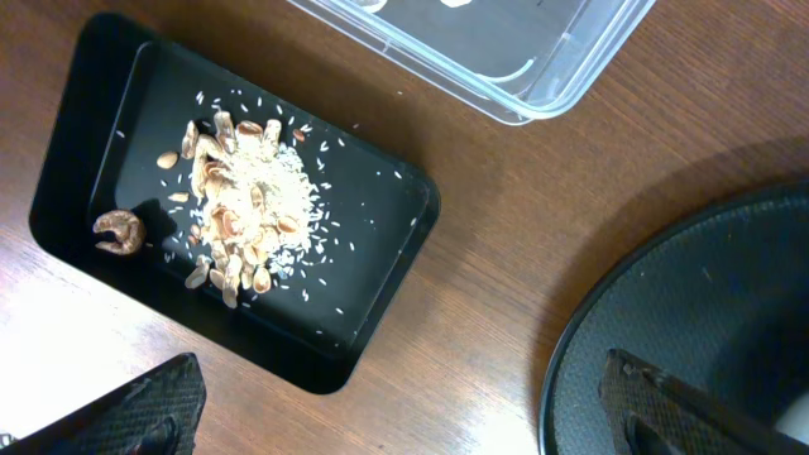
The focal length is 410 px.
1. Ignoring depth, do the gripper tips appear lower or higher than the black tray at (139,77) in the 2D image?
lower
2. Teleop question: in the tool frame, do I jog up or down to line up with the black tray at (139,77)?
up
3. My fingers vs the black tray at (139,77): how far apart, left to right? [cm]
20.2 cm to the left
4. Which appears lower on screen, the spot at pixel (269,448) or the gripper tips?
the spot at pixel (269,448)
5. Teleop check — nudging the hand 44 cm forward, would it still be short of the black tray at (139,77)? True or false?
false
